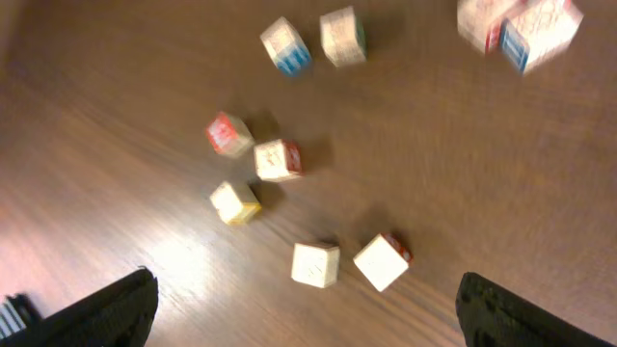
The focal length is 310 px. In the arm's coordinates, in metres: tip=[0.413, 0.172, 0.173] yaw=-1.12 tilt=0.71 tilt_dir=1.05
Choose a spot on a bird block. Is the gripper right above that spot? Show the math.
Bird block: pixel (384, 259)
Spot straight below the gripper: (398, 245)
Gap right in the picture ~ -0.009 m
Gap up in the picture ~ -0.010 m
Picture right, in the arm's axes = (cos(yaw), sin(yaw)) = (cos(-1.12), sin(-1.12)) = (0.436, -0.900)
Picture up, in the arm's axes = (-sin(yaw), cos(yaw)) = (0.900, 0.436)
Move = gap right * picture right + gap up * picture up = -0.009 * (0.436, -0.900) + (-0.010) * (0.900, 0.436) = (-0.013, 0.004) m
New position = tip + move = (0.413, 0.172) + (-0.013, 0.004) = (0.400, 0.176) m
Distance to move = sqrt((-0.013)**2 + 0.004**2) = 0.014 m
Lined up (within 0.02 m)? 0.014 < 0.02, so yes
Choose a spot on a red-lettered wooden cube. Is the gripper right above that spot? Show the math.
Red-lettered wooden cube: pixel (228, 133)
Spot straight below the gripper: (398, 245)
Gap right in the picture ~ -0.162 m
Gap up in the picture ~ 0.104 m
Picture right, in the arm's axes = (cos(yaw), sin(yaw)) = (cos(-1.12), sin(-1.12)) = (0.436, -0.900)
Picture up, in the arm's axes = (-sin(yaw), cos(yaw)) = (0.900, 0.436)
Move = gap right * picture right + gap up * picture up = -0.162 * (0.436, -0.900) + 0.104 * (0.900, 0.436) = (0.023, 0.191) m
New position = tip + move = (0.413, 0.172) + (0.023, 0.191) = (0.436, 0.363) m
Distance to move = sqrt(0.023**2 + 0.191**2) = 0.192 m
Lined up (within 0.02 m)? 0.192 >= 0.02, so no
